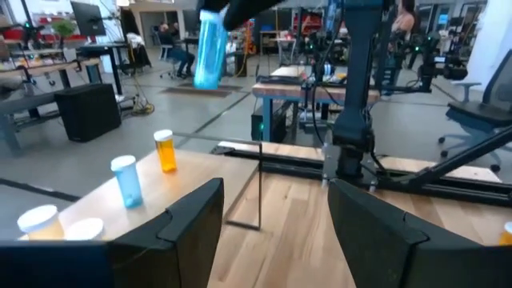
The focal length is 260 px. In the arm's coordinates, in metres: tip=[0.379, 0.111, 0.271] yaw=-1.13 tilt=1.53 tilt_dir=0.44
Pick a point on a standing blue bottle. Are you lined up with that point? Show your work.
Standing blue bottle: pixel (126, 180)
Where the gripper would land if lowered straight down: below the image
Offset right in the image: about -0.169 m
Offset up in the image: about 0.176 m
Image right, in the arm's axes = (cos(yaw), sin(yaw)) = (cos(-1.13), sin(-1.13)) = (0.427, -0.904)
Image up, in the arm's axes = (-sin(yaw), cos(yaw)) = (0.904, 0.427)
Move = offset right * image right + offset up * image up = -0.169 * (0.427, -0.904) + 0.176 * (0.904, 0.427) = (0.087, 0.228) m
New position = tip + move = (0.379, 0.111) + (0.087, 0.228) = (0.466, 0.339) m
Length of the move = sqrt(0.087^2 + 0.228^2) = 0.244 m
Lined up (within 0.02 m)? 0.244 >= 0.02, so no
